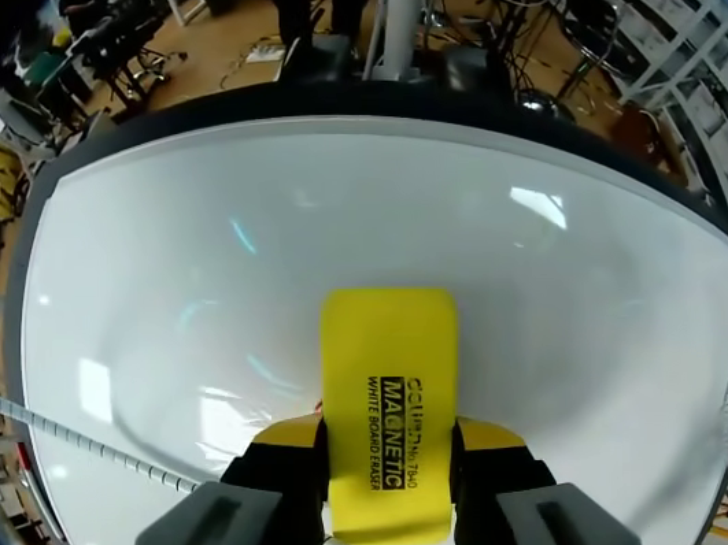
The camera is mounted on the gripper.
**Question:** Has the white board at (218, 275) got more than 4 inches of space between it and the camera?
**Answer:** Yes

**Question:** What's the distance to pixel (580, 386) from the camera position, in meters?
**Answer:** 0.115 meters

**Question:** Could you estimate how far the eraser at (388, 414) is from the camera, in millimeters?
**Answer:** 86 millimeters

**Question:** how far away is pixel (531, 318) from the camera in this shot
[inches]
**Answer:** 4.9 inches

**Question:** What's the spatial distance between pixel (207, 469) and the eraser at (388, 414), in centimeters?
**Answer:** 11.0 centimeters

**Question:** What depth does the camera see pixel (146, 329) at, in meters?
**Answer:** 0.128 meters

